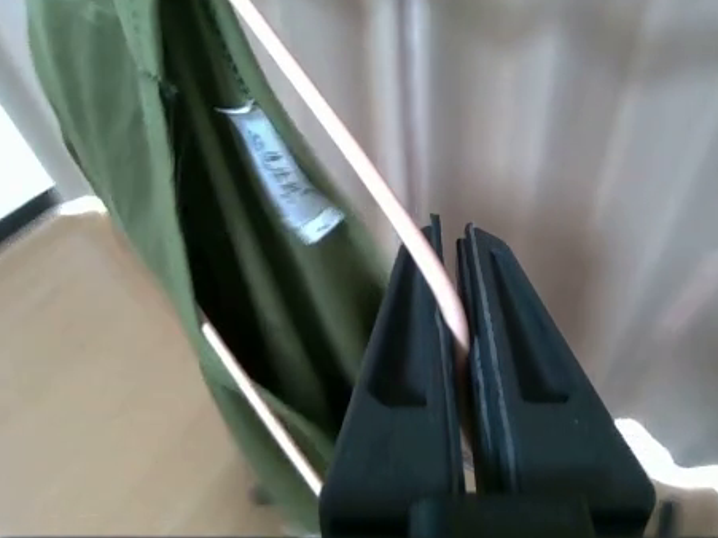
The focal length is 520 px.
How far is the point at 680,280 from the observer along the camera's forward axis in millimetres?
685

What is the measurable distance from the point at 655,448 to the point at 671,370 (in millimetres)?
281

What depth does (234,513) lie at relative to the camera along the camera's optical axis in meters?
1.063

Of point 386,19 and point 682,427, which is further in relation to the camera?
point 682,427

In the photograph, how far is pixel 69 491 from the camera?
45.63 inches

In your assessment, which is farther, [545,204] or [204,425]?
[204,425]

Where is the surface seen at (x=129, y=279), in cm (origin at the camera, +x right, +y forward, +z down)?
(-63.3, 151.6, 2.9)

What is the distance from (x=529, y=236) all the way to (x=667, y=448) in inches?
24.78

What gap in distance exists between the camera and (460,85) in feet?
2.034

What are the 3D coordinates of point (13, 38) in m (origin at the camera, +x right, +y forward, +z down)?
(-0.646, 1.036, -0.434)

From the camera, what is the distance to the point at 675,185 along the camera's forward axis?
1.950ft

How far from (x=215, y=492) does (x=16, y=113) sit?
3.152 ft

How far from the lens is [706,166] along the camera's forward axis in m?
0.559

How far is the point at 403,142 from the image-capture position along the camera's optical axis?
76.1 cm

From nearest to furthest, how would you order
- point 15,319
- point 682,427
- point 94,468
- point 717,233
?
point 717,233 → point 682,427 → point 94,468 → point 15,319

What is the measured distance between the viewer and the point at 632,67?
51.1 centimetres

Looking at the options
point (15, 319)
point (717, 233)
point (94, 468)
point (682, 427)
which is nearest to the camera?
point (717, 233)

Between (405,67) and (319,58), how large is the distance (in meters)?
0.115

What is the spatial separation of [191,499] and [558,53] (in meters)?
1.058

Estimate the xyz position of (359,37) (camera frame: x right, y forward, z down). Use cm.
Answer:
(0.2, 65.0, -29.2)

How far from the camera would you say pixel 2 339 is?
1.447 m

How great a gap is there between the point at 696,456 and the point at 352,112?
37.75 inches

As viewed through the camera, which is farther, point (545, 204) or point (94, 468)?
point (94, 468)
